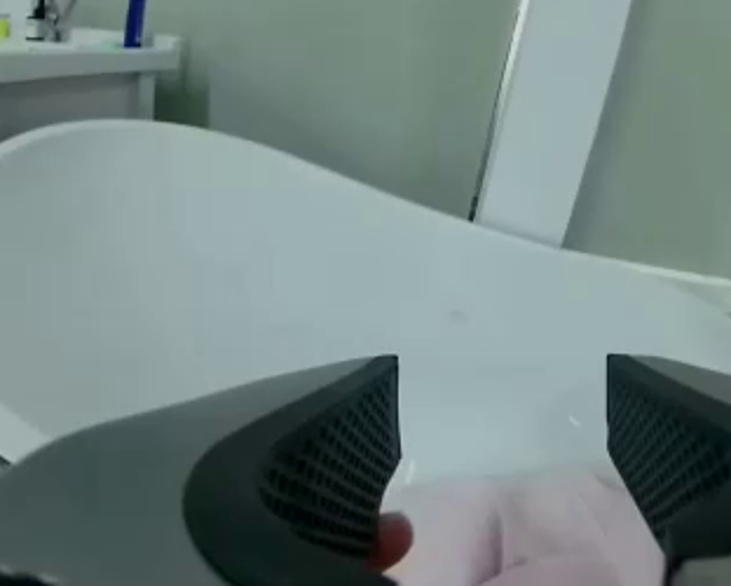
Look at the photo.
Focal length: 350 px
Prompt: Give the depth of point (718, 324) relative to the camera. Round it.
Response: Looks like 51 centimeters.

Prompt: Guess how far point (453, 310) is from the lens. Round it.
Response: About 81 centimeters.

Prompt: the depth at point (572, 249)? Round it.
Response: The depth is 89 centimeters.

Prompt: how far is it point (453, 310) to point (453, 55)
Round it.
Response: roughly 62 centimeters

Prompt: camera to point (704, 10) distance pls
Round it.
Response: It's roughly 41 centimeters from the lens.

